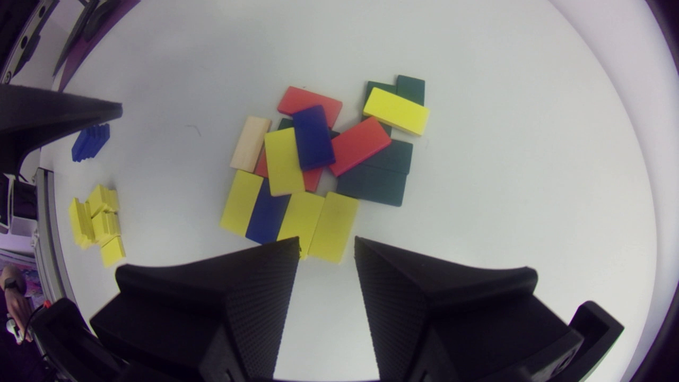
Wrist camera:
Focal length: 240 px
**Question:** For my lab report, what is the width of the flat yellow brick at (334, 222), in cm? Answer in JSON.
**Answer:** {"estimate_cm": 2.1}

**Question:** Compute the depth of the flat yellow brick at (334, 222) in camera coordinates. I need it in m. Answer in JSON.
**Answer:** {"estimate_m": 0.147}

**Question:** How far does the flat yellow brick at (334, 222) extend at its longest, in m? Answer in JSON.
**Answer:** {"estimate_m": 0.041}

